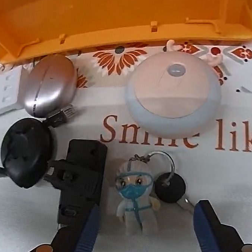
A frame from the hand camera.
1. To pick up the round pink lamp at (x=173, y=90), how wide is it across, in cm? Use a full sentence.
The real width of the round pink lamp at (x=173, y=90) is roughly 6.8 cm.
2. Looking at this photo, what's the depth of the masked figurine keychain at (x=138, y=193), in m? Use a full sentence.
From the lens, the masked figurine keychain at (x=138, y=193) is about 0.150 m away.
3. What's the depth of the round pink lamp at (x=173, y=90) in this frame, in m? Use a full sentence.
Along the camera's viewing axis, the round pink lamp at (x=173, y=90) is 0.153 m out.
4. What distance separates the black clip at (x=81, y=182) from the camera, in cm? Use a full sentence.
The camera sees the black clip at (x=81, y=182) at a depth of 16.1 cm.
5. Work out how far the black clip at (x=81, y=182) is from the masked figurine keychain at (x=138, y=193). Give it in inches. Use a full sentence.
Taking depth into account, the black clip at (x=81, y=182) and the masked figurine keychain at (x=138, y=193) are 1.7 in apart.
